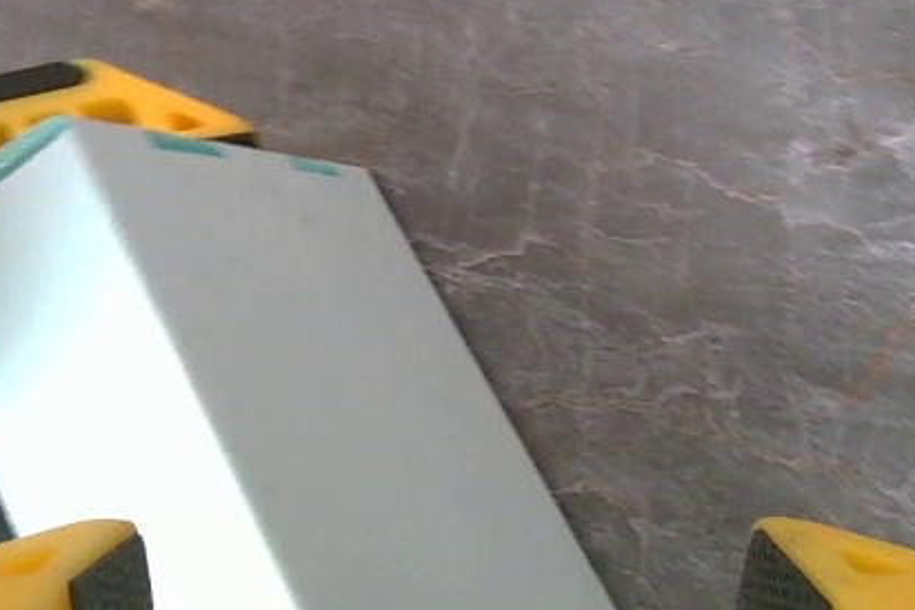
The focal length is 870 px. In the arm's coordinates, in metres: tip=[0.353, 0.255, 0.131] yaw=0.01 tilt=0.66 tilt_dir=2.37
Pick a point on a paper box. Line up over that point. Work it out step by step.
Paper box: pixel (278, 462)
Going straight down, the gripper lands at: (690, 388)
Gap right in the image: about -0.039 m
Gap up in the image: about 0.000 m
Image right, in the arm's axes = (cos(yaw), sin(yaw)) = (cos(0.01), sin(0.01)) = (1.000, 0.010)
Image up, in the arm's axes = (-sin(yaw), cos(yaw)) = (-0.010, 1.000)
Move = gap right * image right + gap up * image up = -0.039 * (1.000, 0.010) + 0.000 * (-0.010, 1.000) = (-0.039, 0.000) m
Target = tip + move = (0.353, 0.255) + (-0.039, 0.000) = (0.314, 0.255) m
Length of the move = sqrt((-0.039)^2 + 0.000^2) = 0.039 m
Lined up to begin with (within 0.02 m)? 0.039 >= 0.02, so no
